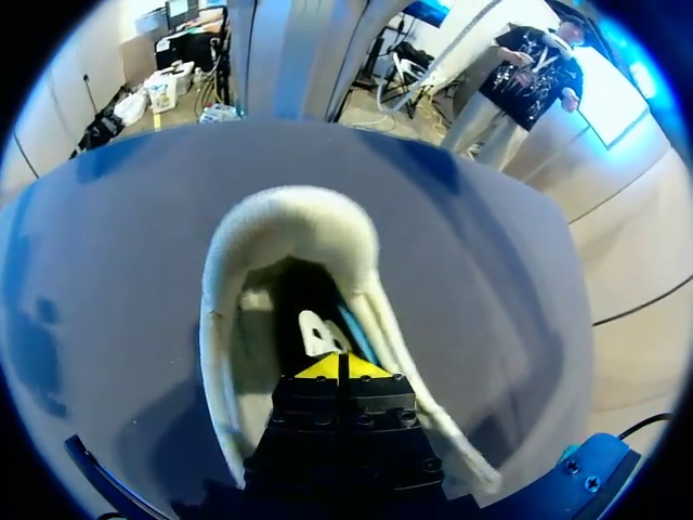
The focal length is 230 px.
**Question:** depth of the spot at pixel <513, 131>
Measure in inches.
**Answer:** The camera is 33.0 inches from the spot at pixel <513, 131>.

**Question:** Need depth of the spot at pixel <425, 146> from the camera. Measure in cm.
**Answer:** Its depth is about 28.4 centimeters.

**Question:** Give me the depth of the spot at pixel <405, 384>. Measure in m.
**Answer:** Estimated at 0.080 meters.

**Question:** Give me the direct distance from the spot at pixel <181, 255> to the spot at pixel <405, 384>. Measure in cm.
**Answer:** approx 17.5 centimeters

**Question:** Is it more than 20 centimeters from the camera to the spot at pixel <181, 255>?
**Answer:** No

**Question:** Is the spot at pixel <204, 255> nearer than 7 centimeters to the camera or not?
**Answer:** No

